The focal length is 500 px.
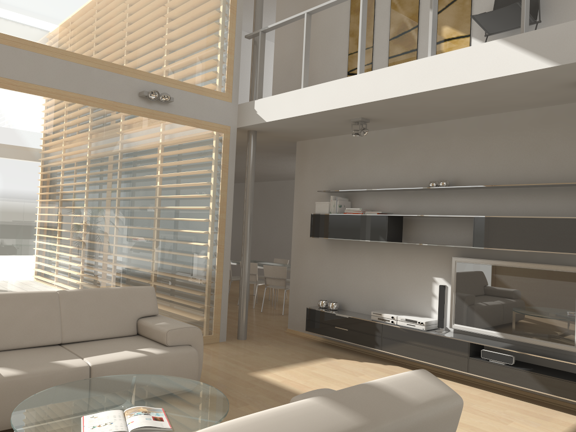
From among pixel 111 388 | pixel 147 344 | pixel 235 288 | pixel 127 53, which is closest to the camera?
pixel 111 388

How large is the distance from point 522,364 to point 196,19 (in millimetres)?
5089

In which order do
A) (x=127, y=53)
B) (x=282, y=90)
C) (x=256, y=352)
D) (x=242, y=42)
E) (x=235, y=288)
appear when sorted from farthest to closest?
(x=235, y=288)
(x=242, y=42)
(x=282, y=90)
(x=256, y=352)
(x=127, y=53)

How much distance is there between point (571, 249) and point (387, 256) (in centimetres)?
210

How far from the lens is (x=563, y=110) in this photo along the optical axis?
4.53m

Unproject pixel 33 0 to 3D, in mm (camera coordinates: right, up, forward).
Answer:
(-2402, 2036, 4708)

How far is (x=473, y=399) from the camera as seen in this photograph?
449 cm

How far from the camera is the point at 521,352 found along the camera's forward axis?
14.4ft

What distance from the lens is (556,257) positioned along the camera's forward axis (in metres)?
4.52

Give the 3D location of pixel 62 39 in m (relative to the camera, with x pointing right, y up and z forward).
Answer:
(-2.21, 1.73, 4.89)

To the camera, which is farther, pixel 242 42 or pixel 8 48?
pixel 242 42

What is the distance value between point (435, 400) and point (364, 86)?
346 cm

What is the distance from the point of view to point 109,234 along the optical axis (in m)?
5.24

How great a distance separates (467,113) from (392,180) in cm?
119

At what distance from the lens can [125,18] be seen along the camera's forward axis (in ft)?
17.5

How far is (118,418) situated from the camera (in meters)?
2.65

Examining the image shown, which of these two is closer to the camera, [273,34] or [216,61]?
[216,61]

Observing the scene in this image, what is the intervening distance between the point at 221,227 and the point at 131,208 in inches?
47.0

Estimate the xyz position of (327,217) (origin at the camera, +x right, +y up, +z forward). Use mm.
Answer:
(486, -24, 6200)

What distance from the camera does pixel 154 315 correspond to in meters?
4.66

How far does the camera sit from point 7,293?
12.8ft

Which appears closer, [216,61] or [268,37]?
[216,61]

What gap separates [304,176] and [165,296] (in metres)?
2.54
